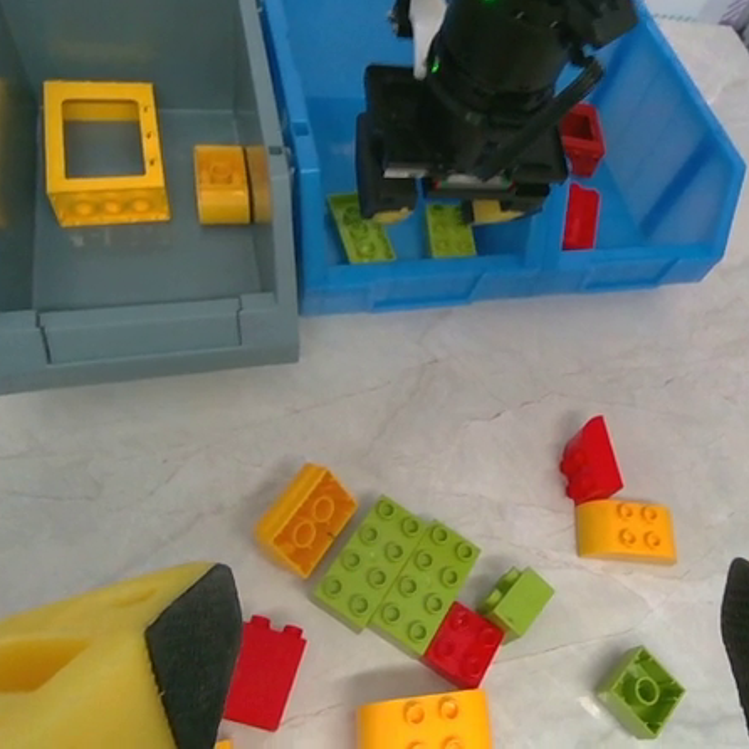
Q: Turn this picture through a half turn: is the red wedge then on the right or left of it?
1. right 2. left
A: 2.
Q: From the camera's view, which side of the red brick at pixel (462, 645) should I push, left or right, to slide it away from the yellow brick at pixel (225, 183)?
1. left 2. right
A: 1.
Q: With image rows numbered from the top starting at zero, is the row number of the red wedge smaller than that of the yellow brick at pixel (225, 183)?
1. no 2. yes
A: 1.
Q: Suppose the red brick at pixel (462, 645) stays put and the red wedge is blown away from it. Would the red wedge drift to the right in the photo?
1. yes 2. no
A: 1.
Q: If an object at the centre and the grey bin at pixel (133, 338) were listed from right to left, would the grey bin at pixel (133, 338) be listed after or before the centre object?
1. before 2. after
A: 2.
